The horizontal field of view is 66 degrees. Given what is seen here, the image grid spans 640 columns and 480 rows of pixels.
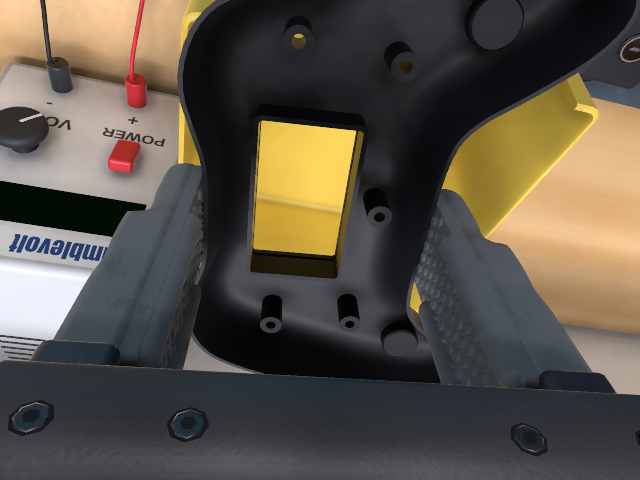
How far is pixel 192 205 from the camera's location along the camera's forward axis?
0.12 m

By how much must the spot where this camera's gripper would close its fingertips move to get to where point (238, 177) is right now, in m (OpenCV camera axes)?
(-0.024, -0.012, 0.000)

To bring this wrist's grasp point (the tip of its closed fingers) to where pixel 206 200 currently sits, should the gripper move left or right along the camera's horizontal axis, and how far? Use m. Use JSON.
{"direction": "left", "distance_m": 0.029}

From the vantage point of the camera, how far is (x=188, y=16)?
151mm

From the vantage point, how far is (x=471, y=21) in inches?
4.94

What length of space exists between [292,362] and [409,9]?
0.406ft

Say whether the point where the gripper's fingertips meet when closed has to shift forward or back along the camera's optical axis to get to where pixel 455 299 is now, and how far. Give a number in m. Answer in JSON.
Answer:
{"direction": "back", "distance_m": 0.032}

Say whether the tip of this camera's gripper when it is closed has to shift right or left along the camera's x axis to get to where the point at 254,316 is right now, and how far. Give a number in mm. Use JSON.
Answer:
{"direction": "left", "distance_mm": 23}

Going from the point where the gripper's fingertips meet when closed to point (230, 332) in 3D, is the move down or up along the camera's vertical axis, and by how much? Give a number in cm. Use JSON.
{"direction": "down", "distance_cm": 4.1}

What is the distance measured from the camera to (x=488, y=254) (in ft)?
0.39

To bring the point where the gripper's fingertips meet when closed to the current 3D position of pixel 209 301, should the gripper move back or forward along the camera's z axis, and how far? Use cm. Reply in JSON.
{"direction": "forward", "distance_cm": 2.2}

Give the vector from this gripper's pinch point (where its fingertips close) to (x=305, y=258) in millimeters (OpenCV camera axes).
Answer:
(-3, 14, 21)

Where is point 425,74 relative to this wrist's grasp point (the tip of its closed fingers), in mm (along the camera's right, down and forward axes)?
(32, -40, -13)

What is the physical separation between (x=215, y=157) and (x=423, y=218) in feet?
0.20

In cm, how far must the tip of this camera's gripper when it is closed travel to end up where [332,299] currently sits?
4.4

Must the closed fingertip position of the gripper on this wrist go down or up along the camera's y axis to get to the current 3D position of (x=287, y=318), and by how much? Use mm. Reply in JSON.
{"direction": "down", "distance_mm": 37}

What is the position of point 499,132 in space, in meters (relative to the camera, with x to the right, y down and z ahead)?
(0.088, -0.053, 0.241)

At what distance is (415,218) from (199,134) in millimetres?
67

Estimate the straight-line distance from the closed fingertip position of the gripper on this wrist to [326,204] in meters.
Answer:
0.26

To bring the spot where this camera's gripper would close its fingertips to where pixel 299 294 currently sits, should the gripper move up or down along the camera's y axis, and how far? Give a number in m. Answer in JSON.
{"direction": "down", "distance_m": 0.028}
